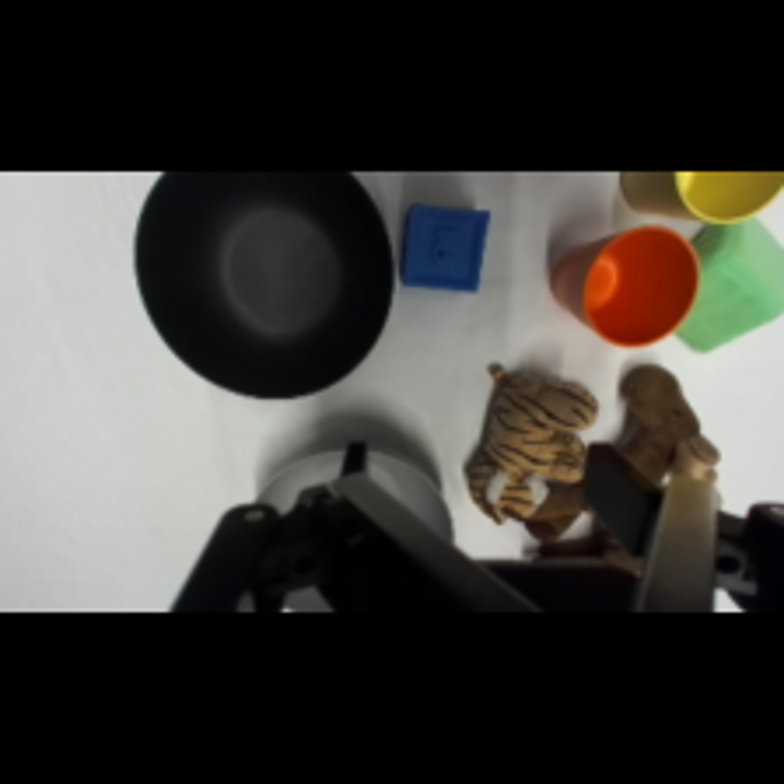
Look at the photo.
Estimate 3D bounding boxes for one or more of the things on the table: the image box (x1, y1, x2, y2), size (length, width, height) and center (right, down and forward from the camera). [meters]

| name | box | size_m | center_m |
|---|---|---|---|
| orange cup | [553, 228, 700, 346] | [0.079, 0.077, 0.079] | [0.168, -0.081, 0.326] |
| tiger plush toy | [469, 364, 598, 525] | [0.126, 0.080, 0.073] | [0.118, 0.048, 0.365] |
| black bowl | [136, 172, 396, 399] | [0.172, 0.162, 0.056] | [-0.088, -0.084, 0.328] |

